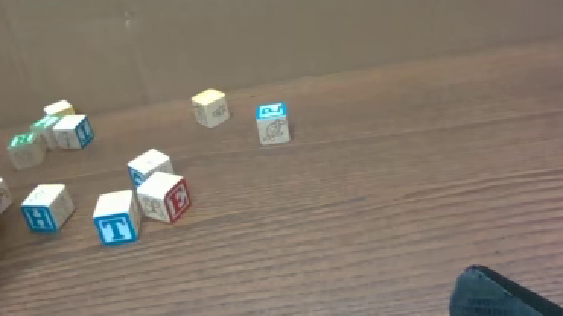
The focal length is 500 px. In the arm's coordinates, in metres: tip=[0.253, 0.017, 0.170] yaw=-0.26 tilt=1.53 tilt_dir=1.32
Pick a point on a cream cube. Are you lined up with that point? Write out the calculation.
Cream cube: at (152, 161)
Where the gripper would land if lowered vertically: below the image
Offset right in the image ≈ -0.096 m
Offset up in the image ≈ 0.314 m
Image right, in the arm's axes = (cos(yaw), sin(yaw)) = (cos(-0.26), sin(-0.26)) = (0.966, -0.257)
Image up, in the arm's axes = (-sin(yaw), cos(yaw)) = (0.257, 0.966)
Move = offset right × image right + offset up × image up = -0.096 × (0.966, -0.257) + 0.314 × (0.257, 0.966) = (-0.012, 0.328) m
Target = tip + move = (0.253, 0.017) + (-0.012, 0.328) = (0.241, 0.345) m
Distance to move = √((-0.012)² + 0.328²) = 0.328 m
Lined up (within 0.02 m)? 0.328 ≥ 0.02, so no
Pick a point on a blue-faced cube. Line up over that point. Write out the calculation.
Blue-faced cube: at (116, 211)
Where the gripper would land if lowered vertically: below the image
Offset right in the image ≈ -0.117 m
Offset up in the image ≈ 0.246 m
Image right, in the arm's axes = (cos(yaw), sin(yaw)) = (cos(-0.26), sin(-0.26)) = (0.966, -0.257)
Image up, in the arm's axes = (-sin(yaw), cos(yaw)) = (0.257, 0.966)
Move = offset right × image right + offset up × image up = -0.117 × (0.966, -0.257) + 0.246 × (0.257, 0.966) = (-0.050, 0.268) m
Target = tip + move = (0.253, 0.017) + (-0.050, 0.268) = (0.203, 0.285) m
Distance to move = √((-0.050)² + 0.268²) = 0.273 m
Already lined up (within 0.02 m)? 0.273 ≥ 0.02, so no
